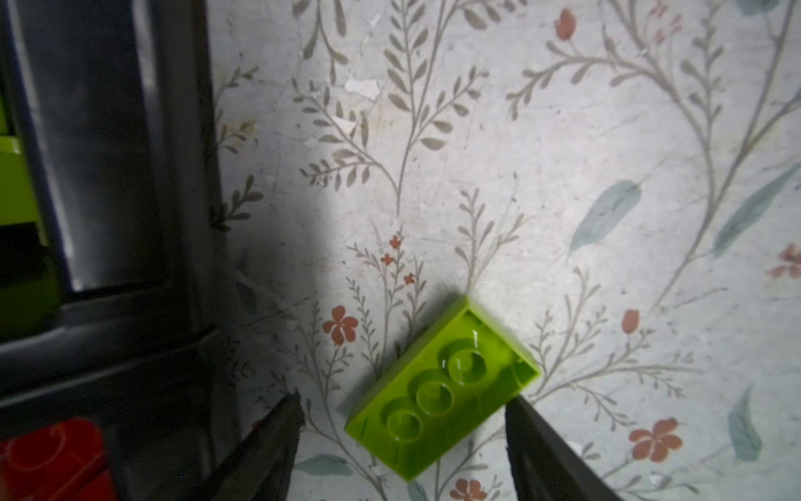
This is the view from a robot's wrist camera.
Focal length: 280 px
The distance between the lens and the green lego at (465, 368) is 9.3 cm.
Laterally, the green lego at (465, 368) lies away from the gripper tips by 2.2 cm right.
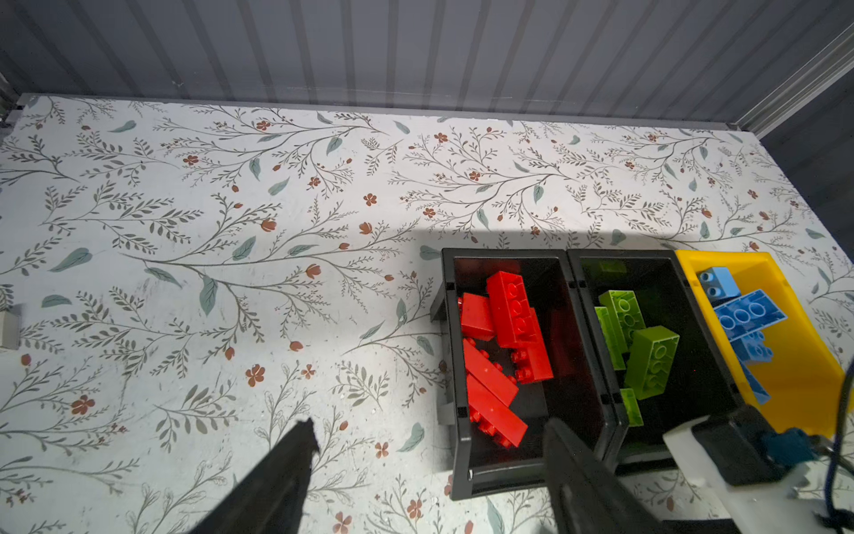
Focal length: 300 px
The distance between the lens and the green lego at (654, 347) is 28.3 cm.
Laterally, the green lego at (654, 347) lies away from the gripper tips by 21.5 cm right.
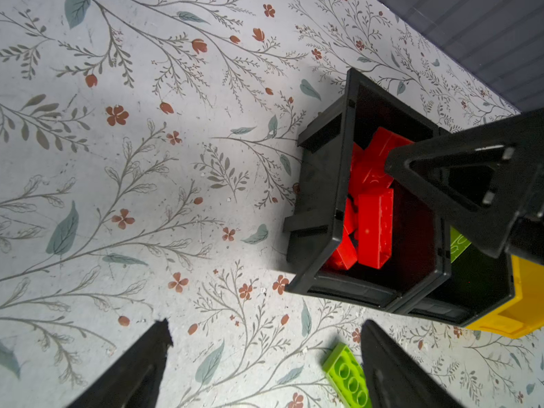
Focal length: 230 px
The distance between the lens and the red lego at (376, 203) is 20.7 cm.
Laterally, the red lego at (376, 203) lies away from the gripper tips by 10.2 cm right.
